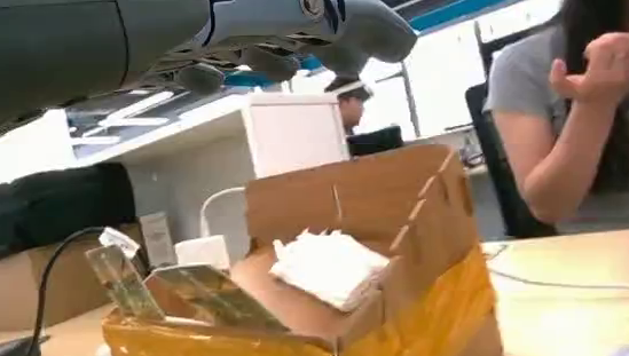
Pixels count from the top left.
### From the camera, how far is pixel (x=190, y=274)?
21.4 cm

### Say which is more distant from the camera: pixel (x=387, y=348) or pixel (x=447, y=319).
Pixel (x=447, y=319)

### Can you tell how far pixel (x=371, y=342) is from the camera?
20.6 cm

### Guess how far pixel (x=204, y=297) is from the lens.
22.9 cm

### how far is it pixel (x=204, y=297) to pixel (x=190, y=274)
2.0 cm

